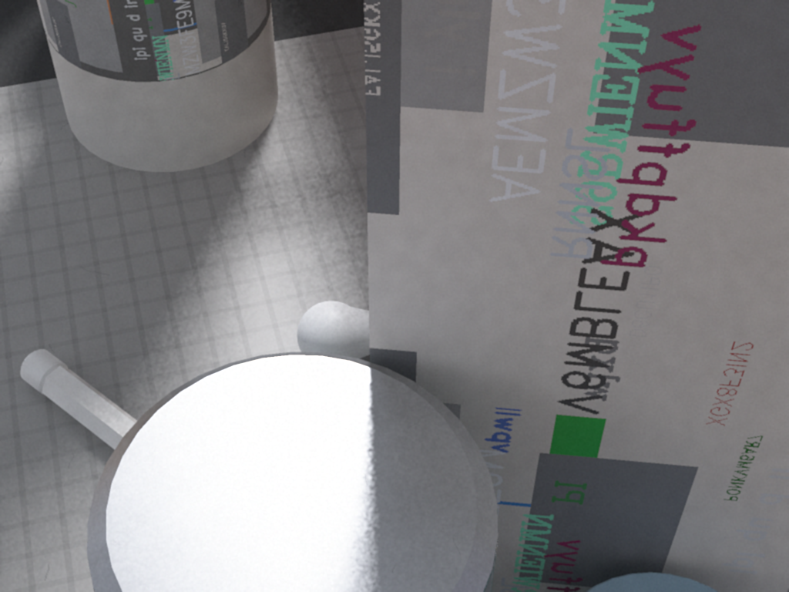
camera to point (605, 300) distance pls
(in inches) 9.2 inches
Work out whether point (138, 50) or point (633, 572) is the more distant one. point (138, 50)
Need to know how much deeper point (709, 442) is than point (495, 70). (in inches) 2.7 inches
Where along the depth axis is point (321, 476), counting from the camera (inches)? 9.1 inches
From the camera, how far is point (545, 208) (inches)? 8.5 inches
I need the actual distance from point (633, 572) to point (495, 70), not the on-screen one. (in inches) 6.2 inches
